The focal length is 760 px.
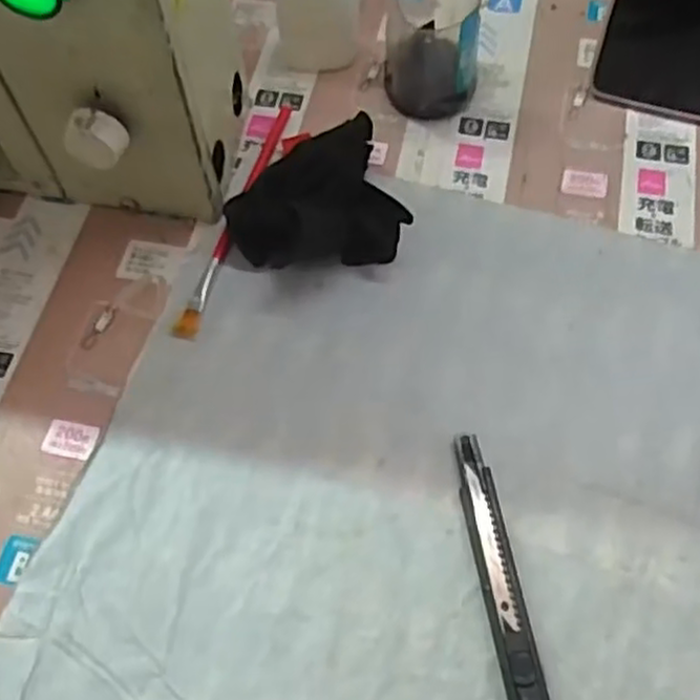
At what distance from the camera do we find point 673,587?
0.303 metres

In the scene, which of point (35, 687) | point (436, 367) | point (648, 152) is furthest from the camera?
point (648, 152)

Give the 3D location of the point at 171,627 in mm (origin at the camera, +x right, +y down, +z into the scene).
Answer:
(-70, 109, 303)

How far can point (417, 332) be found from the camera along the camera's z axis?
358mm

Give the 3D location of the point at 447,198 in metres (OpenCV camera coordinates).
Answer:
(0.051, -0.079, 0.399)

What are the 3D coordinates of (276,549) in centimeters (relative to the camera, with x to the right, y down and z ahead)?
(-3.0, 8.2, 31.6)

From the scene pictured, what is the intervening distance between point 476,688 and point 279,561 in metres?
0.090

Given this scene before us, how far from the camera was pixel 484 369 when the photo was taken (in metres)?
0.349

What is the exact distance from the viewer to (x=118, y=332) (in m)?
0.369

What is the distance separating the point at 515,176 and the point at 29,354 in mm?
262

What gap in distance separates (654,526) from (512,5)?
0.323 m

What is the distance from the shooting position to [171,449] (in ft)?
1.112

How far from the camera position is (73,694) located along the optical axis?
292mm

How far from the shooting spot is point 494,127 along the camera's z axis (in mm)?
422

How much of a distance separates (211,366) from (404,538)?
0.391 ft

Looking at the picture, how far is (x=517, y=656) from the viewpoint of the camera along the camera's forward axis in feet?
0.937

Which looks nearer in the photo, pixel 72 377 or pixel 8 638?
pixel 8 638

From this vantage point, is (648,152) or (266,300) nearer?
(266,300)

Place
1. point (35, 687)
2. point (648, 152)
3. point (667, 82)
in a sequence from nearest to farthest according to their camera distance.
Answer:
1. point (35, 687)
2. point (648, 152)
3. point (667, 82)

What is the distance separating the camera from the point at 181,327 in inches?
14.38

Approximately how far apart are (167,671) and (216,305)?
16.3 cm

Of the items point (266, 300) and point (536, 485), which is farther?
point (266, 300)

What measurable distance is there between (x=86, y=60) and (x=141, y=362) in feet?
0.440
